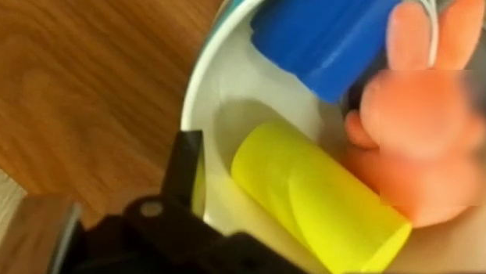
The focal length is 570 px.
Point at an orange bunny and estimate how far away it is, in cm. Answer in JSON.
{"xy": [417, 131], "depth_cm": 18.2}
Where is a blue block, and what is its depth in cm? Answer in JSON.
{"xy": [319, 23], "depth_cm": 17.0}
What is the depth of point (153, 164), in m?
0.237
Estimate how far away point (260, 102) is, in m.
0.212
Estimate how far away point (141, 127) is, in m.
0.231
